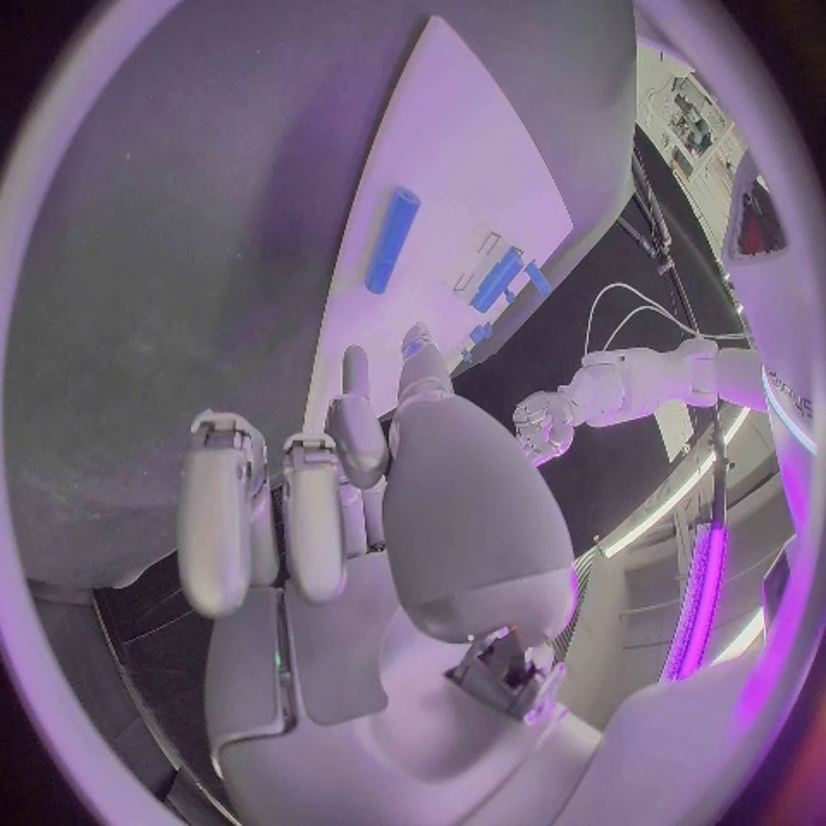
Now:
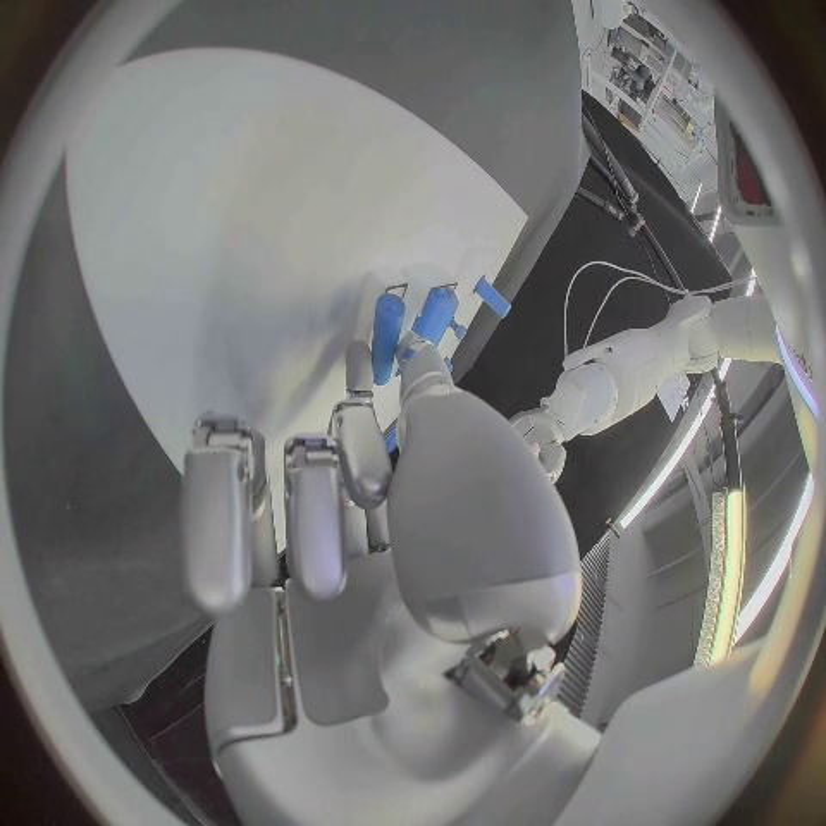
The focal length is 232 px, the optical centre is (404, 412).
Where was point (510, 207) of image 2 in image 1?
[561, 210]
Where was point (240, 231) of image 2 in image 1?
[451, 155]
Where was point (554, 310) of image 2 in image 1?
[580, 319]
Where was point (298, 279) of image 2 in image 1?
[456, 199]
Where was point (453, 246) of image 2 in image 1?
[523, 225]
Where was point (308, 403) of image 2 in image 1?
[415, 292]
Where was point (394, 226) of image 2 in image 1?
[502, 195]
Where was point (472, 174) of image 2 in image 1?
[547, 180]
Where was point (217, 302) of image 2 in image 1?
[424, 183]
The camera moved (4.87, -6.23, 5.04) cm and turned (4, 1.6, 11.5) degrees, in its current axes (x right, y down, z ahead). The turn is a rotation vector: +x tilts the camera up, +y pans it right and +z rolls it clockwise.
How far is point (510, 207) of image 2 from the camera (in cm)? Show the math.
Match in image 1: (561, 210)
Lens distortion: too large to triangulate
Depth by eye ≈ 18.3 cm
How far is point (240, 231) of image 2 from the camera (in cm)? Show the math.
Match in image 1: (451, 155)
Lens distortion: too large to triangulate
Depth by eye ≈ 5.0 cm
